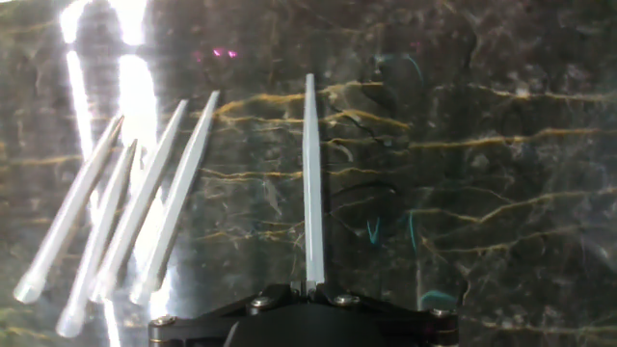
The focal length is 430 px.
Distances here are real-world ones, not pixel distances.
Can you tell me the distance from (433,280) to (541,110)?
0.119m

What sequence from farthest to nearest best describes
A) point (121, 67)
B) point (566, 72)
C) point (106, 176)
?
point (106, 176) > point (121, 67) > point (566, 72)

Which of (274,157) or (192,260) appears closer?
(274,157)

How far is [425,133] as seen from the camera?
250mm

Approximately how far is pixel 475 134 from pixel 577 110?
54 millimetres

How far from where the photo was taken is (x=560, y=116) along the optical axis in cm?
23.9

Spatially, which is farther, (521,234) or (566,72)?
(521,234)

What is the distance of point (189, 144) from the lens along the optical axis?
0.267m

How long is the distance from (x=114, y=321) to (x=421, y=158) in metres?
0.242

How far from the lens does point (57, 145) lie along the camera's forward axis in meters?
0.278

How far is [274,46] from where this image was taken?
0.806ft

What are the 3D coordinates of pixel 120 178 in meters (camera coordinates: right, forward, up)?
(-0.121, 0.279, -0.006)

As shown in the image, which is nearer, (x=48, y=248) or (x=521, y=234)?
(x=521, y=234)

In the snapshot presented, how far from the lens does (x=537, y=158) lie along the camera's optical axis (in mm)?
247

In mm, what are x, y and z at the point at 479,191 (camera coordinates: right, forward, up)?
(98, 256, -13)

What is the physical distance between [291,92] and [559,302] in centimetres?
20.8

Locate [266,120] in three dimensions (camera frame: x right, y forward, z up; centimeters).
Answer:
(-2.7, 25.8, 2.9)

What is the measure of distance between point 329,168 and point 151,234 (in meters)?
0.126

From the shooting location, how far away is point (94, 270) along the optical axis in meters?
0.298

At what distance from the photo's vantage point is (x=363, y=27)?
0.238 m

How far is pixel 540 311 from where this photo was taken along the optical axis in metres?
0.273

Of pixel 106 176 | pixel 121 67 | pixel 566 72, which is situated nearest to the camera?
pixel 566 72

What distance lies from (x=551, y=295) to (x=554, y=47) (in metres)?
0.148
